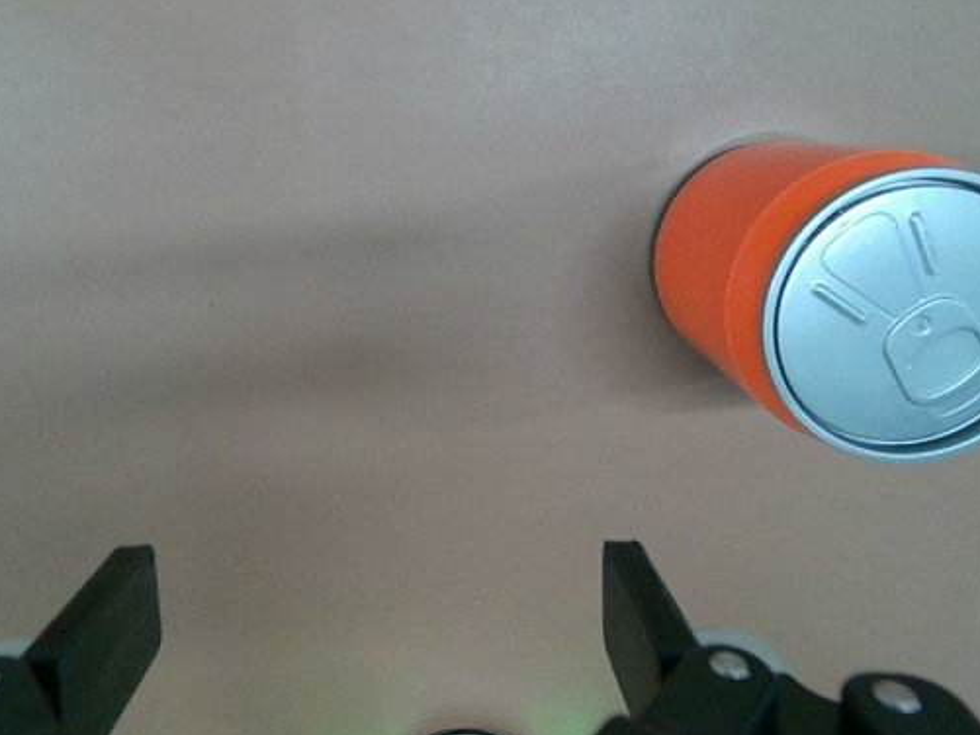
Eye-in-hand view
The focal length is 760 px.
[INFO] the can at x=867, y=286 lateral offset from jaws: right: 25 centimetres
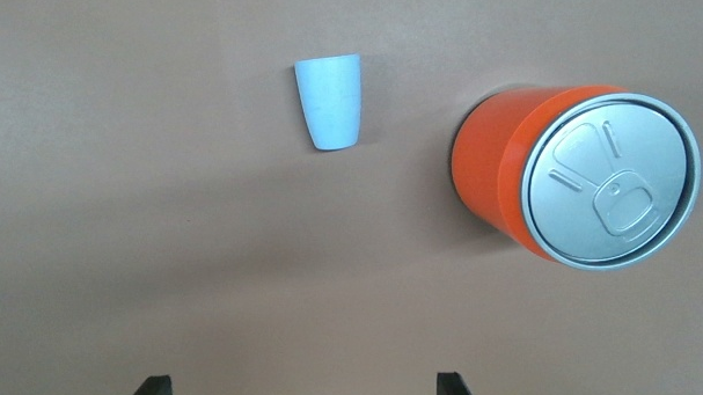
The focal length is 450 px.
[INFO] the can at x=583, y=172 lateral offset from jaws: right: 23 centimetres
